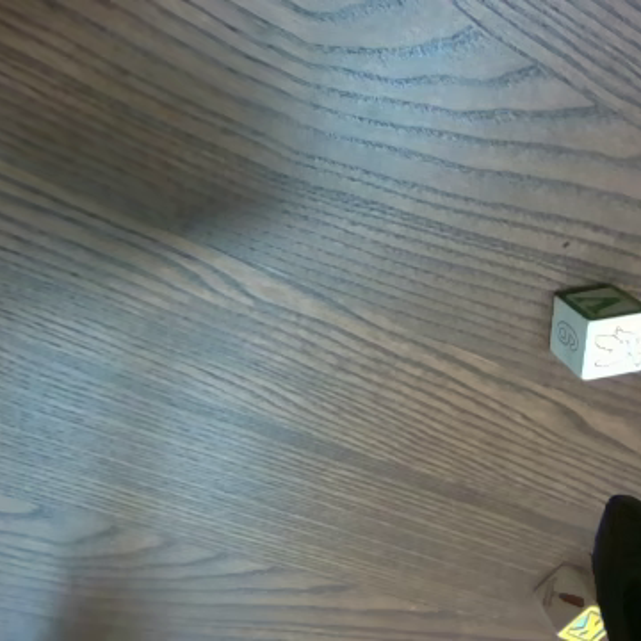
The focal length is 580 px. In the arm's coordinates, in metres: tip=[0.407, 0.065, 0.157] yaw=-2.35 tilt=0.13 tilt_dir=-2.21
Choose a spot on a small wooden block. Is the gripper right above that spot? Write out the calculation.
Small wooden block: pixel (563, 593)
Going straight down, the gripper lands at: (234, 237)
Error right in the image ≈ 0.197 m
Error up in the image ≈ -0.234 m
Image right, in the arm's axes = (cos(yaw), sin(yaw)) = (cos(-2.35), sin(-2.35)) = (-0.703, -0.711)
Image up, in the arm's axes = (-sin(yaw), cos(yaw)) = (0.711, -0.703)
Move = error right · image right + error up · image up = 0.197 · (-0.703, -0.711) + (-0.234) · (0.711, -0.703) = (-0.305, 0.024) m
Goal = tip + move = (0.407, 0.065) + (-0.305, 0.024) = (0.102, 0.089) m
Distance to move = √((-0.305)² + 0.024²) = 0.306 m
Lined up (within 0.02 m)? 0.306 ≥ 0.02, so no
